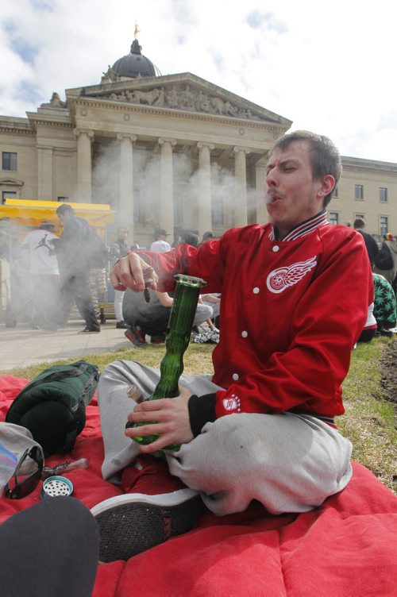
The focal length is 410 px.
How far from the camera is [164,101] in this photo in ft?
97.4

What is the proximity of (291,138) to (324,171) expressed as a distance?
19cm

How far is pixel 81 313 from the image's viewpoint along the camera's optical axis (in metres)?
7.88

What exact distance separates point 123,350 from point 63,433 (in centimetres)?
341

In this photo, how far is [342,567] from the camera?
1.07 metres

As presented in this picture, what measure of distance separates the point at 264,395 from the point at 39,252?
7468 millimetres

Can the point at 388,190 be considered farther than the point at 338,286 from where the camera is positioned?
Yes

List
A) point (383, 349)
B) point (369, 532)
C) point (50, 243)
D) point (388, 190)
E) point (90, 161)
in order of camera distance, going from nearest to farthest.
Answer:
point (369, 532), point (383, 349), point (50, 243), point (90, 161), point (388, 190)

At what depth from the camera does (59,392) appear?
1.95 meters

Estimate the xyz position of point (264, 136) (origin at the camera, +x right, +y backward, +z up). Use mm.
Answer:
(5069, -31625, 12354)

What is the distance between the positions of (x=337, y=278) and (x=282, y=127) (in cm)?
3354

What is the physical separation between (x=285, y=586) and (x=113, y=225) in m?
28.0

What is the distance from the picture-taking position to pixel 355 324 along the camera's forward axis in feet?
4.24

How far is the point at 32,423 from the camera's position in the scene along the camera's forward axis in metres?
1.89

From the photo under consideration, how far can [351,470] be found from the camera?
1.57 metres

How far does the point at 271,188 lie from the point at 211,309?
4.23m

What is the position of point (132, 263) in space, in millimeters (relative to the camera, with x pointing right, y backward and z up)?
(-269, -1681, 144)

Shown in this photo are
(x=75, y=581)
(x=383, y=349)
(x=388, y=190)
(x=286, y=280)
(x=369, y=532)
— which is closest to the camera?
(x=75, y=581)

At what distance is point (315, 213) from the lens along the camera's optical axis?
65.2 inches

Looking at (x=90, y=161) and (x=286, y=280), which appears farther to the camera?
(x=90, y=161)

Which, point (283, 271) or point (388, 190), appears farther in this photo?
point (388, 190)

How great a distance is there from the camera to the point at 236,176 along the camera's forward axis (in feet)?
103

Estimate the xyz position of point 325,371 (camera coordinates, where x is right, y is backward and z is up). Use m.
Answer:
(0.38, -1.23, -0.22)
